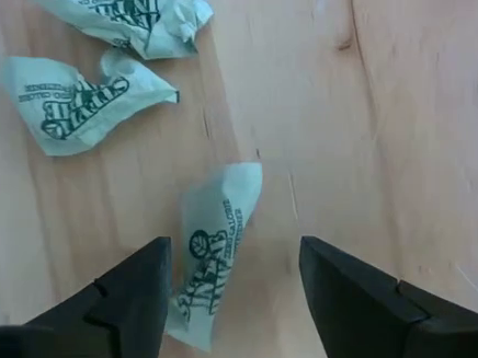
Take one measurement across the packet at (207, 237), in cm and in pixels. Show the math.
True size ≈ 5.6 cm
Edge pixels: (176, 337), (231, 164)
Size in the image = √((231 − 176)² + (337 − 164)²) = 182 px
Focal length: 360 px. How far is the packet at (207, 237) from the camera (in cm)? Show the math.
Depth = focal length × true size ÷ size in the image = 360 × 5.6 ÷ 182 = 11.1 cm
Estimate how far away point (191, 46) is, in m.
0.110
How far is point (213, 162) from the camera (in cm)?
11.5
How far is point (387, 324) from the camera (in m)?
0.066
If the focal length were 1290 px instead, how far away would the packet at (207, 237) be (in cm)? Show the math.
Depth = focal length × true size ÷ size in the image = 1290 × 5.6 ÷ 182 = 39.7 cm
